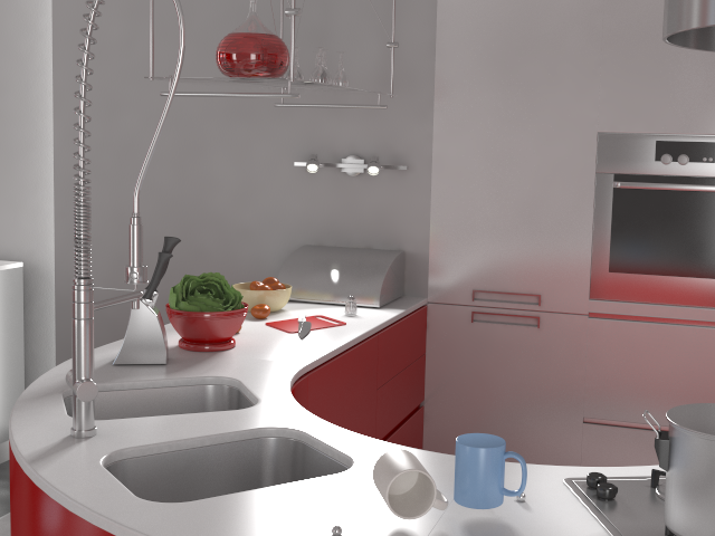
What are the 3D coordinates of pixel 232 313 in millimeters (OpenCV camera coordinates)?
(-339, 123, 2716)

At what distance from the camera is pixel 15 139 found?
4512 mm

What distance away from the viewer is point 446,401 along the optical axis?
148 inches

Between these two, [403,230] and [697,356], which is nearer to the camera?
[697,356]

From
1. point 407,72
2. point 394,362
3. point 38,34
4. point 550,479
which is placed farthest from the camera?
point 38,34

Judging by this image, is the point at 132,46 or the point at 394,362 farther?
the point at 132,46

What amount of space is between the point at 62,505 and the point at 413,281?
2.23 m

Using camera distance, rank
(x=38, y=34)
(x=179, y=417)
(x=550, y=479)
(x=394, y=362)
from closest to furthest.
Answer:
(x=550, y=479)
(x=179, y=417)
(x=394, y=362)
(x=38, y=34)

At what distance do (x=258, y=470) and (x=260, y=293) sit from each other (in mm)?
1293

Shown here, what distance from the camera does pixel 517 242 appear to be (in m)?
3.60

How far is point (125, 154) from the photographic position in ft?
13.4

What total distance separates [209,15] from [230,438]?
2341mm

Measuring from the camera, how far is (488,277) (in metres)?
3.65

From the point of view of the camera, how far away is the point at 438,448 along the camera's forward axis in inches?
149

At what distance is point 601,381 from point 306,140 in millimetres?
1430

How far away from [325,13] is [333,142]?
48cm

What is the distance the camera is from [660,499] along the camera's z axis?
1656mm

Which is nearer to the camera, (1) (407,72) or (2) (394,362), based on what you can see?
(2) (394,362)

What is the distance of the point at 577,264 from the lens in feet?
11.6

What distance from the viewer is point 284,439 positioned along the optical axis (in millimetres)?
2043

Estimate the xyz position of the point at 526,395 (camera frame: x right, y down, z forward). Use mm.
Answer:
(626, 473, 3657)

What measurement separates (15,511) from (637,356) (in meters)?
2.30

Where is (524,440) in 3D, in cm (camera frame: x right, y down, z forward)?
(62, 64, 368)
